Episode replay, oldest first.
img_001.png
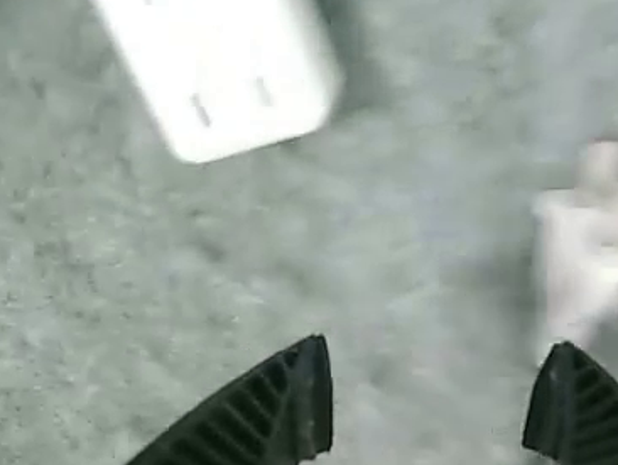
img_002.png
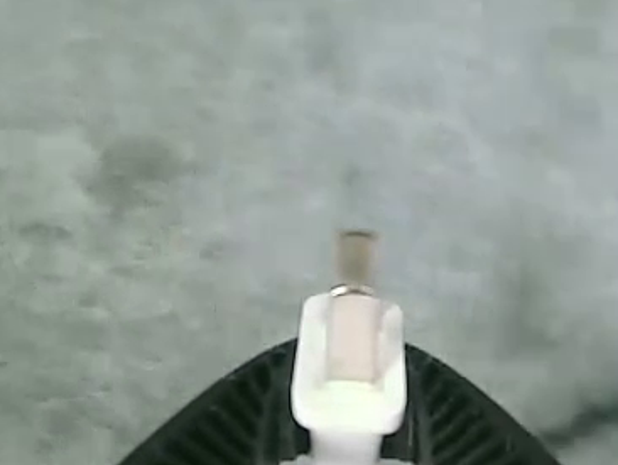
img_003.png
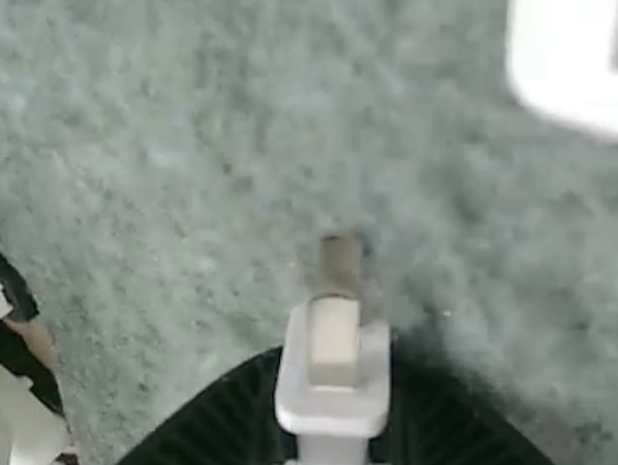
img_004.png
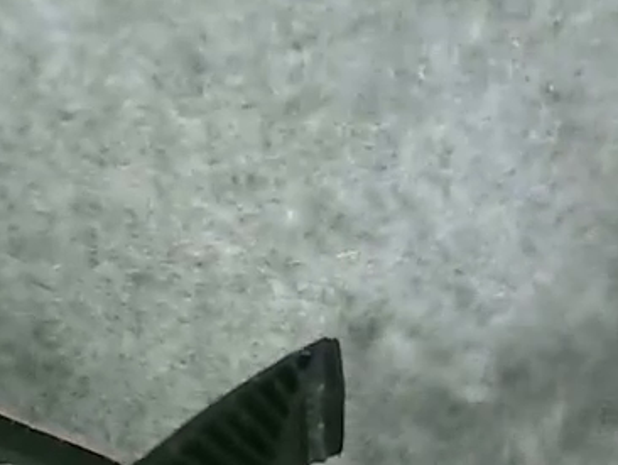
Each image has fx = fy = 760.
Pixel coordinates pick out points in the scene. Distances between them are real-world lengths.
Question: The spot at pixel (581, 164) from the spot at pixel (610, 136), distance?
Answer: 0.2 inches

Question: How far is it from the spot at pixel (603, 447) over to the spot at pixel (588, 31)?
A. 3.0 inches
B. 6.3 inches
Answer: A.

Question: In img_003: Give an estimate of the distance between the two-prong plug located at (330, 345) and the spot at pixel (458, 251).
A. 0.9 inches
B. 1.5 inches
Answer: A.

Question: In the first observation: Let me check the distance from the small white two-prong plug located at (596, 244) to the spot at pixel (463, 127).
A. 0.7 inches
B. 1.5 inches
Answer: B.

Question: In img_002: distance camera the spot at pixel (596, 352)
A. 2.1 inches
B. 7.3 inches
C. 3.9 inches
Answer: B.

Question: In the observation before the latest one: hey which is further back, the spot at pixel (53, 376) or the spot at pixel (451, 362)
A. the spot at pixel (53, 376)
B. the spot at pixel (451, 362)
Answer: A.

